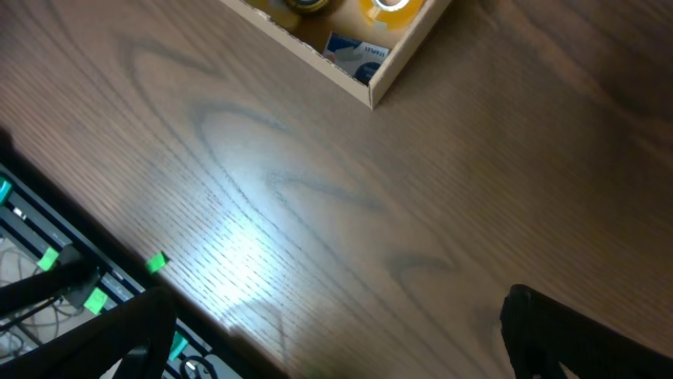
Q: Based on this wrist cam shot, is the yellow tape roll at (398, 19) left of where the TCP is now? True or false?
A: False
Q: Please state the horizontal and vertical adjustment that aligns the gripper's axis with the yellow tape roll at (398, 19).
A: Right by 51mm, up by 81mm
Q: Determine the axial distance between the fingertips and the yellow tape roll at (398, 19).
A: 238mm
